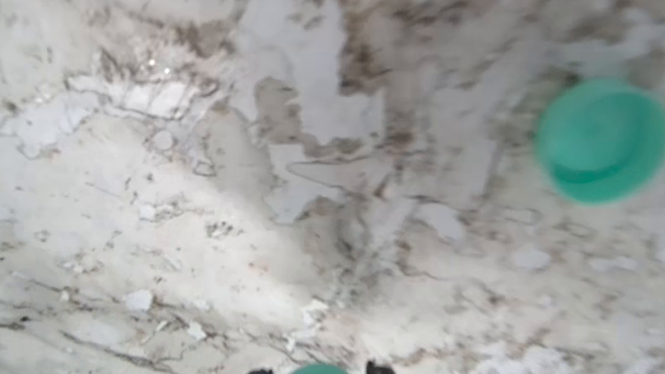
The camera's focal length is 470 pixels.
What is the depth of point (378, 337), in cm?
13.6
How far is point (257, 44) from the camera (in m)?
0.10
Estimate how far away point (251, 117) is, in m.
0.11
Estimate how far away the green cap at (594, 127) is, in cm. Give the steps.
Actual size ≈ 2.7 cm
Endpoints: (563, 91), (642, 185)
Size in pixels = √((642 − 563)² + (185 − 91)²) = 123 px
Distance from the camera = focal length × actual size ÷ size in pixels = 470 × 2.7 ÷ 123 = 10.3 cm
